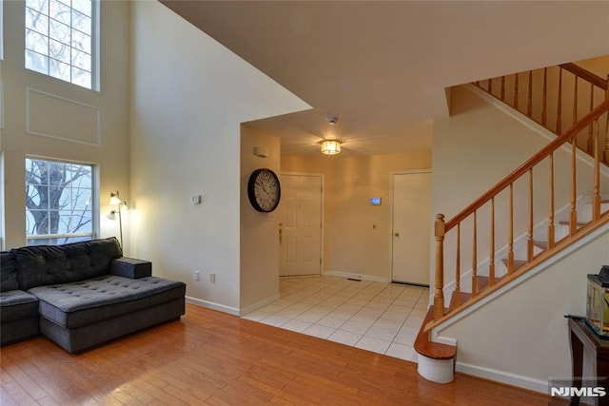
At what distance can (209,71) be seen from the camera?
3.69 m

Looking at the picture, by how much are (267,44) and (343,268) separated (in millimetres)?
4484

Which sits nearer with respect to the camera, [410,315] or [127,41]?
[410,315]

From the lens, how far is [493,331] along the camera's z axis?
2.19 m

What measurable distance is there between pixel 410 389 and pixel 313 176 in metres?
3.96

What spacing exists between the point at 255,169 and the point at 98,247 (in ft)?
7.55

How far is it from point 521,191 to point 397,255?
2.42 m

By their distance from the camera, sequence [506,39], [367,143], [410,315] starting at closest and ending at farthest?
[506,39]
[410,315]
[367,143]

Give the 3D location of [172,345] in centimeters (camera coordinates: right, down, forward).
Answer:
(-126, 136, 274)

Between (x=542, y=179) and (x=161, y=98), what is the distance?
4.86 metres

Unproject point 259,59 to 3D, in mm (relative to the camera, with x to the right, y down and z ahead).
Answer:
(-297, -945, 1885)

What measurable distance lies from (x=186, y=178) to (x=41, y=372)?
242cm

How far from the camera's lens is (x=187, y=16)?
1.46 m

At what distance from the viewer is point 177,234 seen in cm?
403

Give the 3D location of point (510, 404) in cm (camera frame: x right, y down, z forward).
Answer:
(140, 137, 194)

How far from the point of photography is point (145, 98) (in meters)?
4.49

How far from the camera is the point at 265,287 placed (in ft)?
12.8

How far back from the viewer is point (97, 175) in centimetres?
442

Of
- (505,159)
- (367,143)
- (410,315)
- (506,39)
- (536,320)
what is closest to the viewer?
(506,39)

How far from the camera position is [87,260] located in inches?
141

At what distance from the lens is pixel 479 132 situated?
2.99 m

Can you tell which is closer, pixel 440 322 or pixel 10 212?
pixel 440 322

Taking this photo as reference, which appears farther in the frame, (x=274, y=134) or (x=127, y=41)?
(x=127, y=41)
